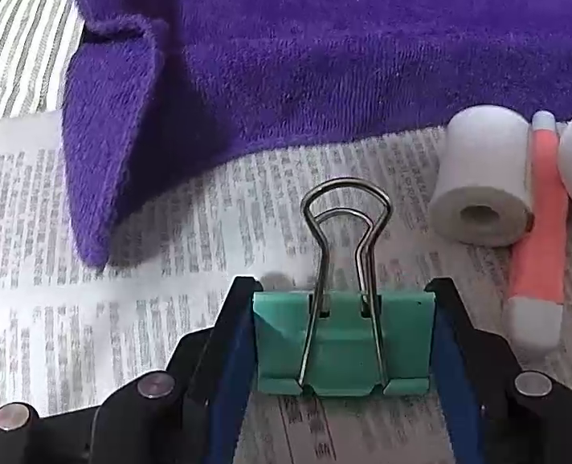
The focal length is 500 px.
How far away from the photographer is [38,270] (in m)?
0.135

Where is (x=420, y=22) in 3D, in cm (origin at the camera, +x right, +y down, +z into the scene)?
(5.4, -8.4, 18.1)

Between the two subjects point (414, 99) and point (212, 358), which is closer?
point (212, 358)

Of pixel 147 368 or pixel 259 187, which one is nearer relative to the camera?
pixel 147 368

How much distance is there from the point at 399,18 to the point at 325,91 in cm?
7.3

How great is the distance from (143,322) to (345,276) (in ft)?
0.186

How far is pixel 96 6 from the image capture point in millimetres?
136

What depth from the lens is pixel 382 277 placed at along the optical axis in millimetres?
134

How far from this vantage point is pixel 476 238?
0.439ft

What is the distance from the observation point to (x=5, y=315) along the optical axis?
0.128 m

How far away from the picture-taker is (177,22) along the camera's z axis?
18.2 centimetres

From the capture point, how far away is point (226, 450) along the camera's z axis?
0.272ft

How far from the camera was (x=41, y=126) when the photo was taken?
0.532ft

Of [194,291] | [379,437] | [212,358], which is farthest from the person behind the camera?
[194,291]

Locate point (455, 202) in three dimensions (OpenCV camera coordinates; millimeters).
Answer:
(45, -7, 125)

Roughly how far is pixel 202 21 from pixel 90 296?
117 millimetres

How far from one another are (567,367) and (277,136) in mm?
110

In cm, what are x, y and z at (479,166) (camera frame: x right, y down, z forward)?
(5.0, -1.6, 12.1)

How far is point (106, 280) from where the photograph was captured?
13.4cm

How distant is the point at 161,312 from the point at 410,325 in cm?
6.5

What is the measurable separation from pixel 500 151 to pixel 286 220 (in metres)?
0.064

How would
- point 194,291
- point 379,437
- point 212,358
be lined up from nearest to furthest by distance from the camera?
point 212,358 → point 379,437 → point 194,291
